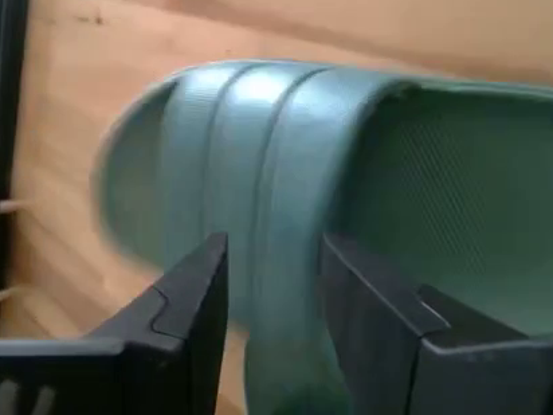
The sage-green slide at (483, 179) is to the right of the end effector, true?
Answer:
yes
